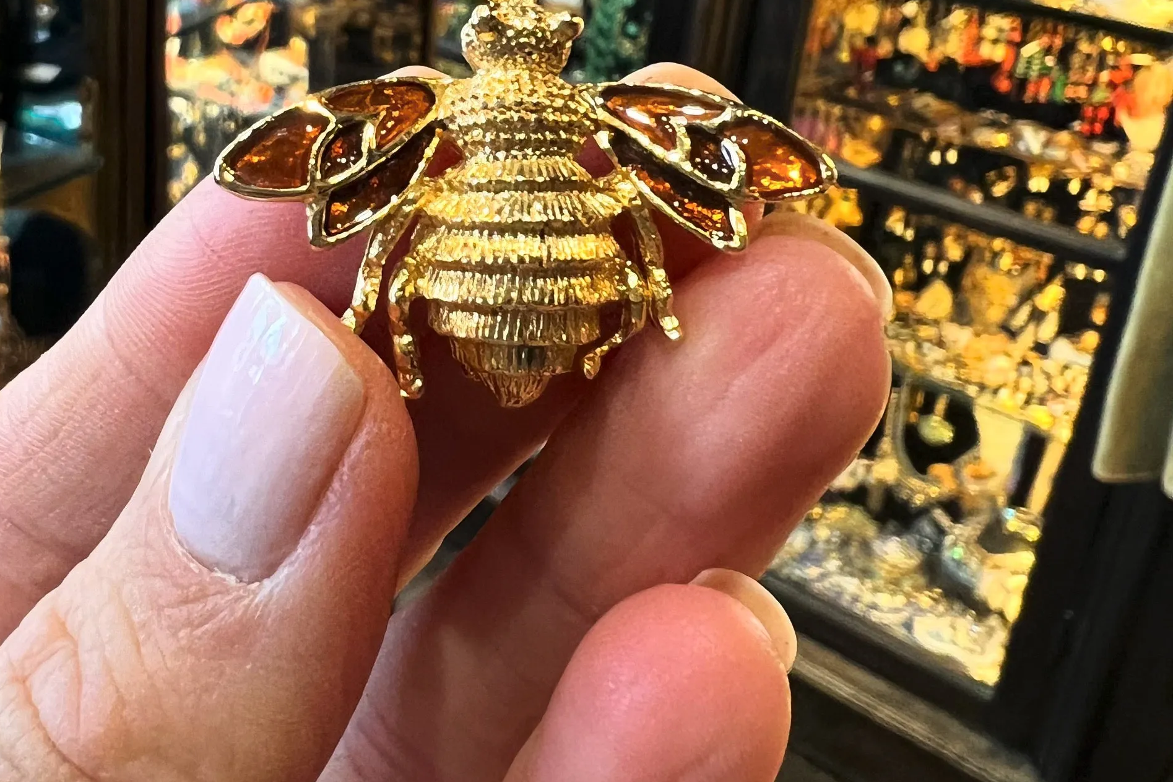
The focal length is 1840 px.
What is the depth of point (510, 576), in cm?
12.8
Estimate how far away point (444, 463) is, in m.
0.135
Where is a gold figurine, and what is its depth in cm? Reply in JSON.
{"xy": [520, 191], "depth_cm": 11.6}
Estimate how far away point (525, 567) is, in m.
0.127
